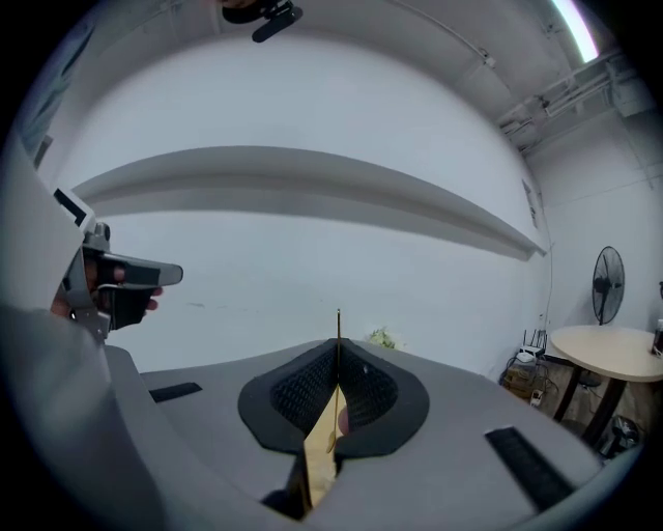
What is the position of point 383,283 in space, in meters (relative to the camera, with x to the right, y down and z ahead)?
(0.200, 0.082, 0.606)

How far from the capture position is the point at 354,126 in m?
0.435

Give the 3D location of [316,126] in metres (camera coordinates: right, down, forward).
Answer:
(-0.055, -0.437, 0.403)

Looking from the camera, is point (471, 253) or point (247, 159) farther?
point (471, 253)

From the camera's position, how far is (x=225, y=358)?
0.451 meters

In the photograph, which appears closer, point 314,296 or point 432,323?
point 314,296

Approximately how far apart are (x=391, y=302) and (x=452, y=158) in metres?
0.731

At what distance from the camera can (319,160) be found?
0.438 m

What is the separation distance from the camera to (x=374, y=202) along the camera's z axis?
0.618 metres

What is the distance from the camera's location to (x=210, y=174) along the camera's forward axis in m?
0.465

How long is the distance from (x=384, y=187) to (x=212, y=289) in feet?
2.446

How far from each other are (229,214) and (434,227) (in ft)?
2.949

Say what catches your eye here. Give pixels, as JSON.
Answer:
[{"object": "thin spoon handle", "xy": [338, 324]}]

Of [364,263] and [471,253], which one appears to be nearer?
[364,263]

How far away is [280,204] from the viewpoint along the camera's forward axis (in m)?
0.533

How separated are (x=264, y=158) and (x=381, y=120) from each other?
461mm

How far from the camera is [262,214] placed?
1.697ft

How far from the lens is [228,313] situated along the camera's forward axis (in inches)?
18.55
